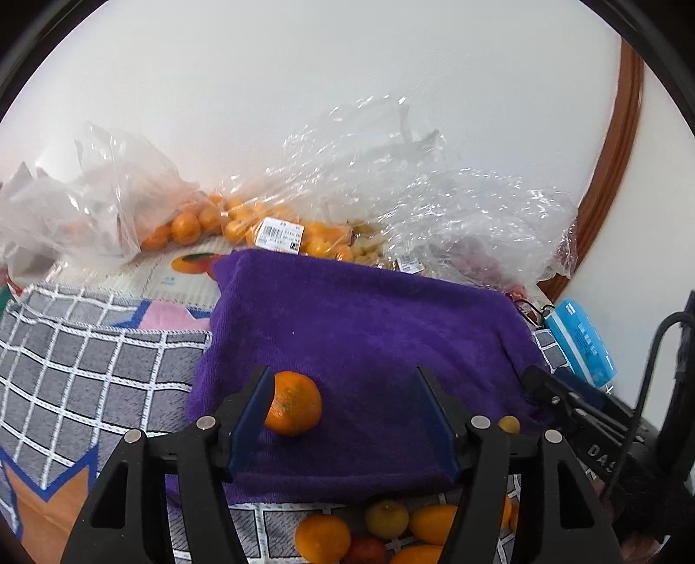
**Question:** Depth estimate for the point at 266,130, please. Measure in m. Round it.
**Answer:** approximately 0.30 m

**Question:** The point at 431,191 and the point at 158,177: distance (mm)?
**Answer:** approximately 312 mm

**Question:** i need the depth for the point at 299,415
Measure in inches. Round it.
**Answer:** approximately 6 in

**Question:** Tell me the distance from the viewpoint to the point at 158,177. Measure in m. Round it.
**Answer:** approximately 0.20 m

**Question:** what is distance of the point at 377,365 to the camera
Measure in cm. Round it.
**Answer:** approximately 23 cm

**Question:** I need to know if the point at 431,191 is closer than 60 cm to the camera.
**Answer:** yep

